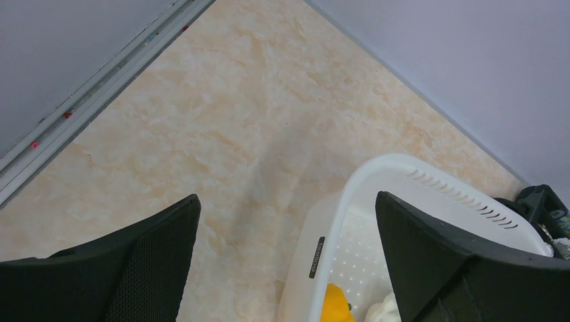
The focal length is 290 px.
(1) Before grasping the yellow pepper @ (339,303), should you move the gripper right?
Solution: yes
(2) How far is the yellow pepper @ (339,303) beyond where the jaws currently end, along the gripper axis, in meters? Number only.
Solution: 0.009
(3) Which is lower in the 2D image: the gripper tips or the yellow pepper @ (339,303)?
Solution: the yellow pepper @ (339,303)
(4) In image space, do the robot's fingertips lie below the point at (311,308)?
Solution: no
